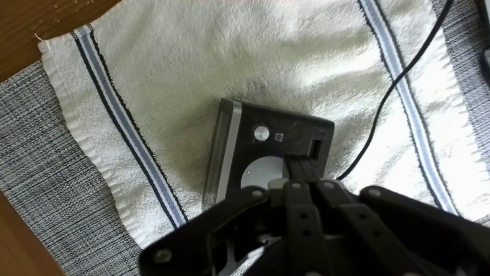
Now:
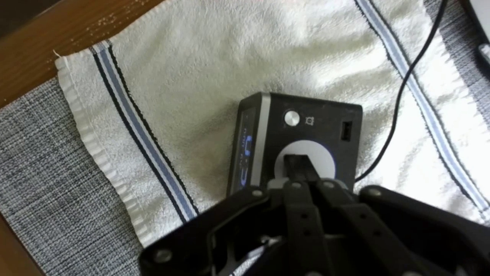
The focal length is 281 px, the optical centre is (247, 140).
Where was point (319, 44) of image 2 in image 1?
[309, 40]
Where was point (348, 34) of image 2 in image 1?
[341, 30]
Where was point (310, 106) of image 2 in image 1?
[281, 122]
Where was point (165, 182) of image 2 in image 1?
[147, 171]
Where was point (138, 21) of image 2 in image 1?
[120, 4]
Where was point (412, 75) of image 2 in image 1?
[404, 79]
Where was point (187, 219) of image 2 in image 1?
[168, 207]
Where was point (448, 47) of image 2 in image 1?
[451, 49]
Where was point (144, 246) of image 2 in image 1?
[127, 229]
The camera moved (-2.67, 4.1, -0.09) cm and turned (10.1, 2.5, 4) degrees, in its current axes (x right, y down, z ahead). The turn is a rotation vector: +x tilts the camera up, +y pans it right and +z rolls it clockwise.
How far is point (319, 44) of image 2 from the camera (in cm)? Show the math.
In image 1: (309, 40)
Lens distortion: small
Corrected for the turn = (309, 40) rotated by (-10.1, -2.5, -4) degrees = (289, 90)
Parallax in y = 90 - 44 = 46 px
Pixels from centre = 90 - 140 = -50 px
Depth = (focal length · move down - pixels from centre · move ahead) / parallax = (281 · 4.1 - (-50) · (-0.09)) / 46 = (1152.1 - 4.5) / 46 = 1147.6 / 46 = 24.9 cm
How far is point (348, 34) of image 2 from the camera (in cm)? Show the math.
In image 1: (341, 30)
Lens distortion: small
Corrected for the turn = (341, 30) rotated by (-10.1, -2.5, -4) degrees = (317, 80)
Parallax in y = 80 - 34 = 46 px
Pixels from centre = 80 - 140 = -60 px
Depth = (focal length · move down - pixels from centre · move ahead) / parallax = (281 · 4.1 - (-60) · (-0.09)) / 46 = (1152.1 - 5.4) / 46 = 1146.7 / 46 = 24.9 cm
